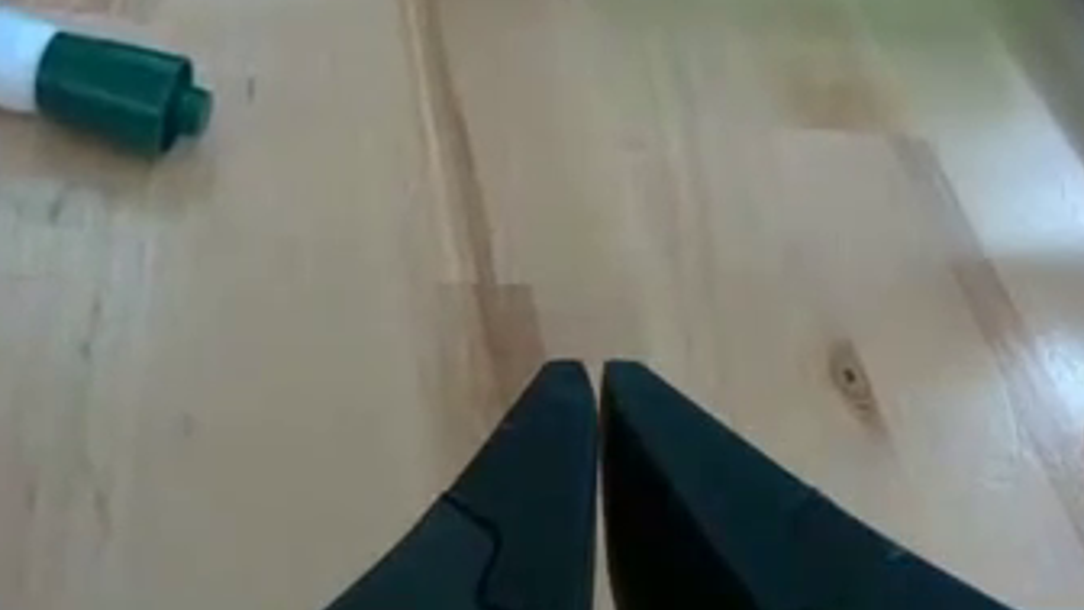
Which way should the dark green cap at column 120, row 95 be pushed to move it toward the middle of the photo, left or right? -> right
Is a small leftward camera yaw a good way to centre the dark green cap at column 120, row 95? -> yes
